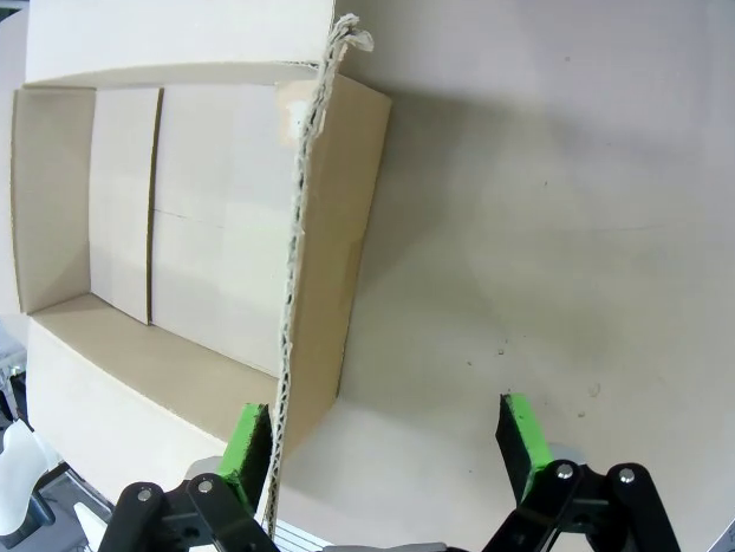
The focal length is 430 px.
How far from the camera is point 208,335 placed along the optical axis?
38.7 centimetres

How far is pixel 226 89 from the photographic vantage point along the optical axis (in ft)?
1.041

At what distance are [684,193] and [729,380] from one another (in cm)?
14.4

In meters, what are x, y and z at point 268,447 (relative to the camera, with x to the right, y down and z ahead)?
(-0.032, 0.056, 0.130)

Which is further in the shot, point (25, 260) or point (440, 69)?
point (25, 260)

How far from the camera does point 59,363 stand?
13.57 inches

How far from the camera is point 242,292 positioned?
359 millimetres

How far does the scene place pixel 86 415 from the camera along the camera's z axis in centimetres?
33.0

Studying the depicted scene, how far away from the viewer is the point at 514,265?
27.5 centimetres

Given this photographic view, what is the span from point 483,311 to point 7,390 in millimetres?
2415

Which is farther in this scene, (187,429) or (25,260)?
(25,260)

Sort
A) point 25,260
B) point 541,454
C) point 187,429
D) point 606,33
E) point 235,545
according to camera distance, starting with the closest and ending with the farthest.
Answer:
point 235,545 < point 541,454 < point 606,33 < point 187,429 < point 25,260

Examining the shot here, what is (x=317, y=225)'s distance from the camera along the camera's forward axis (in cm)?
21.9

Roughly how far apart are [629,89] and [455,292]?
18.4 cm

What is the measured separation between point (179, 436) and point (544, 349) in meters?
0.279

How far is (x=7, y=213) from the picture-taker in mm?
321

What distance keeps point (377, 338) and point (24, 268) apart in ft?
1.242

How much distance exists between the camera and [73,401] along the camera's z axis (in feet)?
1.104

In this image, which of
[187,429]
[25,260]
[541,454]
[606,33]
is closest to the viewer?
[541,454]

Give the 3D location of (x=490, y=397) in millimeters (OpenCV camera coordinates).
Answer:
(92, 90, 302)

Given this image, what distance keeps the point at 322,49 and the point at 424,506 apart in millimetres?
366

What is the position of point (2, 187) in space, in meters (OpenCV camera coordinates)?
(-0.363, -0.092, 0.309)

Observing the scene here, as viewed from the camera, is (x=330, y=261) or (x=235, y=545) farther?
(x=330, y=261)
